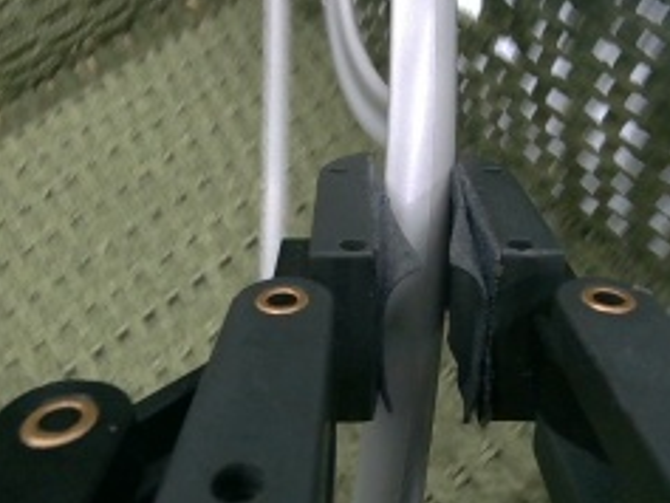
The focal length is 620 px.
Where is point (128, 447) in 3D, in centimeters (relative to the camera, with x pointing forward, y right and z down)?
(6.5, -2.1, 2.0)

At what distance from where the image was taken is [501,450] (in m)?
0.201

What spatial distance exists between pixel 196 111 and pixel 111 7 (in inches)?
3.78

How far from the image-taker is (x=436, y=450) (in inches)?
8.08

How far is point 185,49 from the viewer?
34.5 cm

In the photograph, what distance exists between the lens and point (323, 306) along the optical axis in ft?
0.246

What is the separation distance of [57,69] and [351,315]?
337mm

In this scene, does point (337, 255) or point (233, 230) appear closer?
point (337, 255)

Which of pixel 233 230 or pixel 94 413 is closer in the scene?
pixel 94 413

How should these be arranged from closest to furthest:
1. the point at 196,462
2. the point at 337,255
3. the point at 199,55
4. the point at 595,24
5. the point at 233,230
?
the point at 196,462 < the point at 337,255 < the point at 595,24 < the point at 233,230 < the point at 199,55

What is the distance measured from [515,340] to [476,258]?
0.013 metres

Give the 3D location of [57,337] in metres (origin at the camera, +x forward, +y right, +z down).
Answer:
(0.261, -0.114, 0.035)

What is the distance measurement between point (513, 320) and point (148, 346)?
0.193m

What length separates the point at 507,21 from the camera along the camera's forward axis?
7.12 inches

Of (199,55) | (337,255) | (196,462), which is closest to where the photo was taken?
(196,462)

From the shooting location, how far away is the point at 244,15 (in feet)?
1.143

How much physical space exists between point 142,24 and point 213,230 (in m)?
0.168

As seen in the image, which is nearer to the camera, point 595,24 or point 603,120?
point 595,24

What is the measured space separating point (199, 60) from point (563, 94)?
0.220 meters

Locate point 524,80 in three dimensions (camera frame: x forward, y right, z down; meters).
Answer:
(0.194, 0.062, -0.056)

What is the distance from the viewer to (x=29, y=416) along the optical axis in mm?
66

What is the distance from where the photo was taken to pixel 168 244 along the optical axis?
27.4cm

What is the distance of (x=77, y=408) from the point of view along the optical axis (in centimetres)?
6.7
